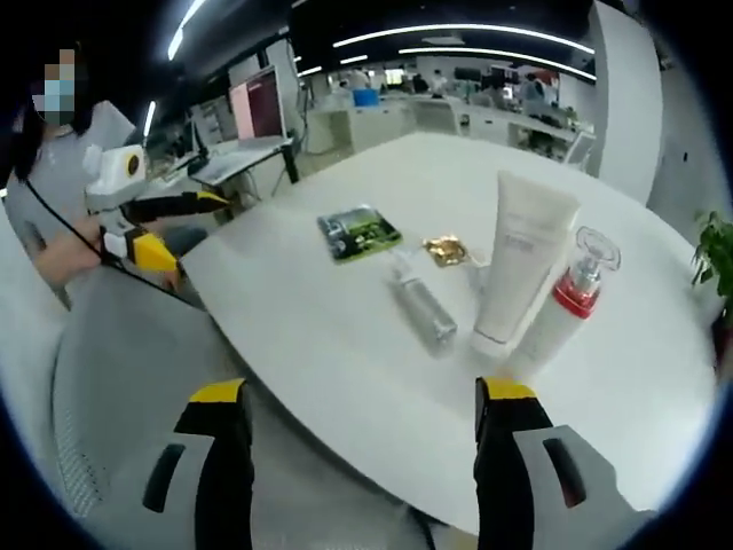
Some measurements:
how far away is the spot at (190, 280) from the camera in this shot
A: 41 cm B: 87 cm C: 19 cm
A
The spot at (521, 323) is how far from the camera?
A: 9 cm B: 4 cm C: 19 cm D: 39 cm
C
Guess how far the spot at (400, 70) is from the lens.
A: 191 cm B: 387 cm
B
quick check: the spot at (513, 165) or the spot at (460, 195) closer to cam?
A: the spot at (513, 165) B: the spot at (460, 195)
B
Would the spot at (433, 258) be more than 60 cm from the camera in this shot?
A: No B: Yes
A
